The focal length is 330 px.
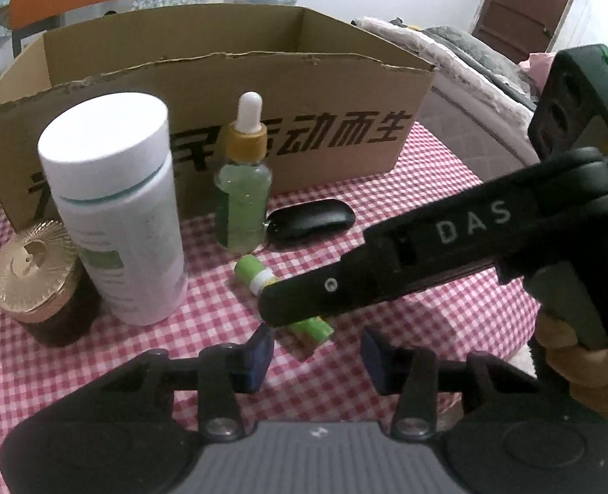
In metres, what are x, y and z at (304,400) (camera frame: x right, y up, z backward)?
(-0.001, -0.075, -0.148)

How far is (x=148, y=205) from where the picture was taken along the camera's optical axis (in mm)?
108

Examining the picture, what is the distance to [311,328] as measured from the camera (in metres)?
0.162

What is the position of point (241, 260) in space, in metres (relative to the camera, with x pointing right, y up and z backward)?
(-0.036, -0.008, -0.182)

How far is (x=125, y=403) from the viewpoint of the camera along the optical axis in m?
0.061

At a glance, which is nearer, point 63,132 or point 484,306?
point 63,132

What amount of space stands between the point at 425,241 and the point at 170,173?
96 mm

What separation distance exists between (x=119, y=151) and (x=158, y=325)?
0.345 feet

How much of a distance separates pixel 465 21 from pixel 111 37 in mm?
3161

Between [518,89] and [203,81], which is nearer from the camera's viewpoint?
[203,81]

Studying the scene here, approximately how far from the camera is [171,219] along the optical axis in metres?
0.129

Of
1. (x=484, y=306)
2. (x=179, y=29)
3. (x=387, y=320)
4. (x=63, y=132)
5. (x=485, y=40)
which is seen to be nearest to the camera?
(x=63, y=132)

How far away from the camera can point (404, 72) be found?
0.199 m

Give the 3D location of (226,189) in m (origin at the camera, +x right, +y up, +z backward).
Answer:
(-0.040, 0.030, -0.164)

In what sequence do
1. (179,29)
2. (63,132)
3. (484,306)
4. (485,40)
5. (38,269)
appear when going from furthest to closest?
(485,40)
(179,29)
(484,306)
(38,269)
(63,132)

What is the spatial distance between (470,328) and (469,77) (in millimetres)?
544

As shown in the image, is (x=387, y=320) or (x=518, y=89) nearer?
(x=387, y=320)

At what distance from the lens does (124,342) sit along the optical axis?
0.148 metres

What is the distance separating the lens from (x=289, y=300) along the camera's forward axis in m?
0.125

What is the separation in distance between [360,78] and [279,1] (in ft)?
5.535

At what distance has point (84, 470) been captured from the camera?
3.9 centimetres

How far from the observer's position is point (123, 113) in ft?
0.319

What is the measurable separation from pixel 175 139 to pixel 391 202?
0.177 meters
